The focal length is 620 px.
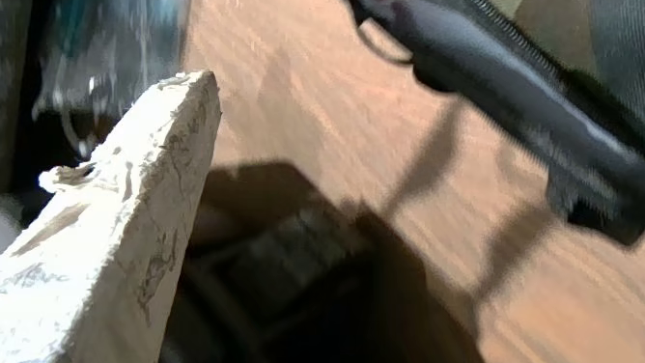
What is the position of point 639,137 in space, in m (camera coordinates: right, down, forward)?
(0.119, -0.016, 0.221)

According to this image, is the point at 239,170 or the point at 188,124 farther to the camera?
the point at 239,170

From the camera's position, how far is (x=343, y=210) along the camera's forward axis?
0.596 meters

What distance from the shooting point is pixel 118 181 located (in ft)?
0.296

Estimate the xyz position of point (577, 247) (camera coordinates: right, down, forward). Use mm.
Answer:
(182, 48, 430)

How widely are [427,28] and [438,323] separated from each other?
13.36 inches

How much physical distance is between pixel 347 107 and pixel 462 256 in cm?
16.7

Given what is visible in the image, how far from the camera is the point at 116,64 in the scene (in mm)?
718

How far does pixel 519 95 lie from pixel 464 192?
0.250 meters

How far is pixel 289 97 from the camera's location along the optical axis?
2.010 feet

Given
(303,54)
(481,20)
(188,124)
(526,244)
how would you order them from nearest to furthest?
1. (188,124)
2. (481,20)
3. (526,244)
4. (303,54)

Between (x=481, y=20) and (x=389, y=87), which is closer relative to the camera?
(x=481, y=20)

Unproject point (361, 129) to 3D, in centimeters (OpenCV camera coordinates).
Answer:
(3.6, -4.6, 55.5)

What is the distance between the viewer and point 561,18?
22.6 centimetres

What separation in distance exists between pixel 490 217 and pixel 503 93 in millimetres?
240

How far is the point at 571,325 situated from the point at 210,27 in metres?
0.465

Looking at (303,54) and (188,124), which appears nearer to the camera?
(188,124)

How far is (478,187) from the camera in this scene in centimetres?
47.9

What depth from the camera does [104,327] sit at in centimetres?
7.9

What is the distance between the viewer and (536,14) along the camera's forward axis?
0.232 m

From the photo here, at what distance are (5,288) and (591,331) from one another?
1.442ft

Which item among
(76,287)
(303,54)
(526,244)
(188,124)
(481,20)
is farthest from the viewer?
(303,54)

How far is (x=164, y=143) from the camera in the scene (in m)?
0.097
